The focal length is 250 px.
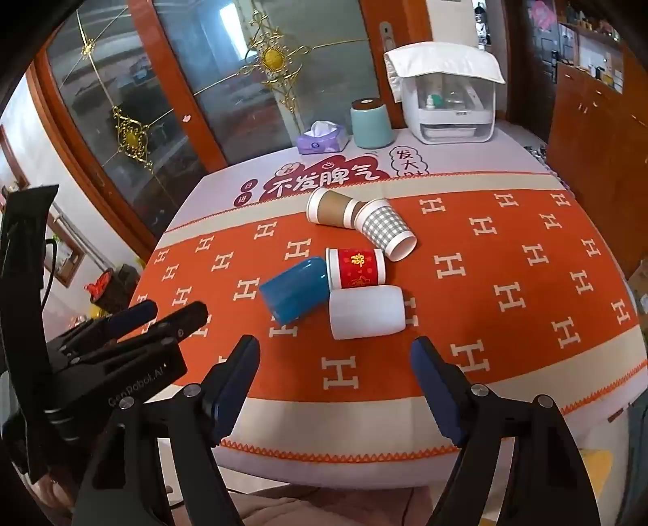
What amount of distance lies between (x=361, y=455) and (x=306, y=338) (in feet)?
0.602

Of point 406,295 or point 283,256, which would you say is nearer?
point 406,295

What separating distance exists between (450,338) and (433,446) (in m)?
0.146

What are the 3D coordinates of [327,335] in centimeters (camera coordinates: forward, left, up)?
(35.0, 1.1, -8.1)

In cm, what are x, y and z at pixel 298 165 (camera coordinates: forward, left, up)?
(66.9, 10.6, 33.0)

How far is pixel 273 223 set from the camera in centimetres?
52.8

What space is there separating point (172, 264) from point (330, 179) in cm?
46.2

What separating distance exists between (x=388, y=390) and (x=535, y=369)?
212 mm

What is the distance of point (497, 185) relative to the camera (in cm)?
45.0

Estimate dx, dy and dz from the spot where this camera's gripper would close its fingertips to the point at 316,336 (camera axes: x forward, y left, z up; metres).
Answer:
(0.224, 0.028, -0.047)

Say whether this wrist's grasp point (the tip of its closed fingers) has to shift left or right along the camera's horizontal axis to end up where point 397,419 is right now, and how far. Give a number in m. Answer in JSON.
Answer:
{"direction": "right", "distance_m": 0.075}

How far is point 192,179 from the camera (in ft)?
3.474

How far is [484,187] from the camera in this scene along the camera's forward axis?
454mm

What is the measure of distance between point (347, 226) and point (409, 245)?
0.121m

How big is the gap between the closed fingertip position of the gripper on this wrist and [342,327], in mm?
174

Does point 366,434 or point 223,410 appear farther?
point 366,434

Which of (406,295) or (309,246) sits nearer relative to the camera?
(406,295)

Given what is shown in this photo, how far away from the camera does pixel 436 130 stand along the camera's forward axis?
559 millimetres

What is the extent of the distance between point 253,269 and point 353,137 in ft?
1.612

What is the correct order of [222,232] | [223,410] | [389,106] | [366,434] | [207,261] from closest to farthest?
[223,410] → [366,434] → [207,261] → [222,232] → [389,106]

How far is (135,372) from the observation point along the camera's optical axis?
8.1 cm

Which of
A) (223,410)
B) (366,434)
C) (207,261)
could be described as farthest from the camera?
(207,261)

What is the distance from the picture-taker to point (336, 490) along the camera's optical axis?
0.755 feet

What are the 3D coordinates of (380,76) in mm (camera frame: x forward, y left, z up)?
(575, -143, 632)

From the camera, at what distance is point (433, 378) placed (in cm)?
9.0

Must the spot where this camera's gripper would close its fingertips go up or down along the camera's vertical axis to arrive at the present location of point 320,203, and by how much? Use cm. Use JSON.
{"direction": "up", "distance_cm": 17.2}

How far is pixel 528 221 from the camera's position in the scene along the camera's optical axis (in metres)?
0.375
